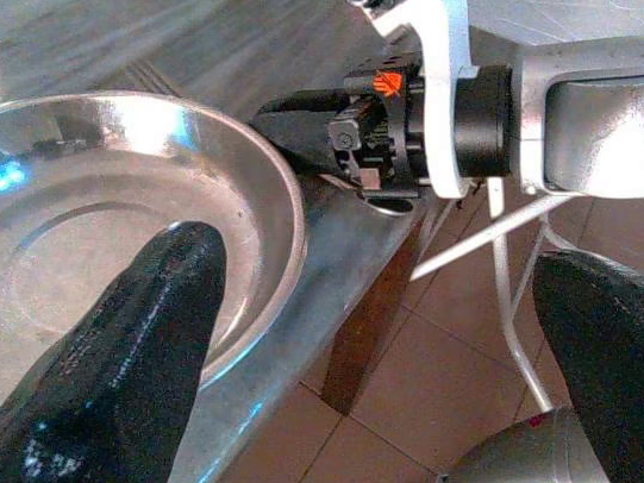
the spot at pixel (152, 130) distance to camera - 9.5 inches
the spot at pixel (25, 358) z-depth - 6.9 inches
the spot at pixel (370, 1) distance from lens - 6.9 inches
farther from viewpoint the spot at pixel (156, 243) vs the spot at pixel (23, 183) - the spot at pixel (23, 183)
measured depth of the spot at pixel (469, 174) - 7.9 inches
camera-to-spot at pixel (175, 165) distance - 9.4 inches
3D dist the spot at pixel (23, 183) to the spot at pixel (175, 165) - 2.6 inches
Euclidean the spot at pixel (25, 358)–the spot at pixel (156, 243) - 4.8 inches
